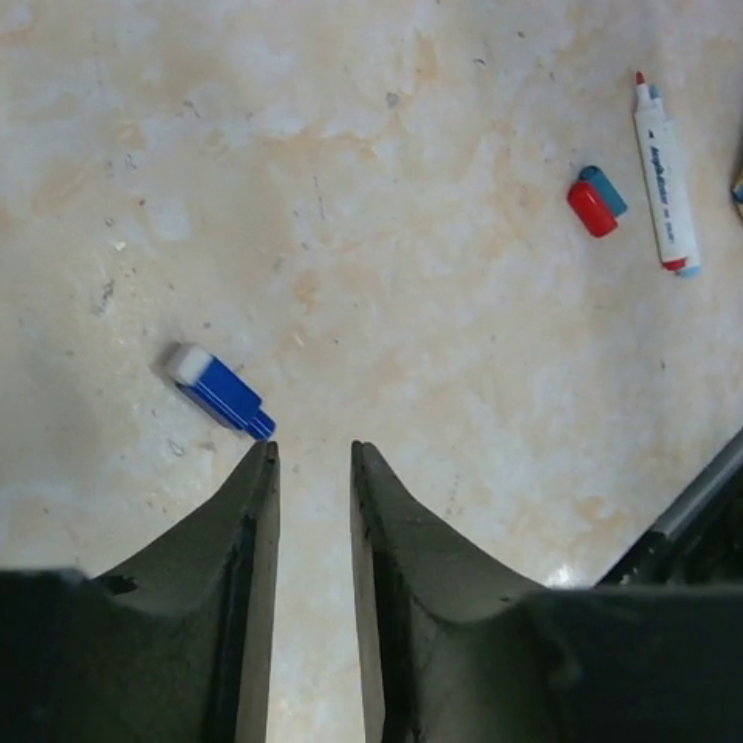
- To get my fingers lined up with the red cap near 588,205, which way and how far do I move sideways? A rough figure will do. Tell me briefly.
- About 14 cm to the right, I think.
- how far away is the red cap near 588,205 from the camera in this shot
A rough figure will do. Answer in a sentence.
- I'd say 33 cm.
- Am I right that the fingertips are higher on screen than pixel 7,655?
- Yes.
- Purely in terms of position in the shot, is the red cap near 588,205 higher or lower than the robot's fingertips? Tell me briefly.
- The red cap near 588,205 is higher in the shot.
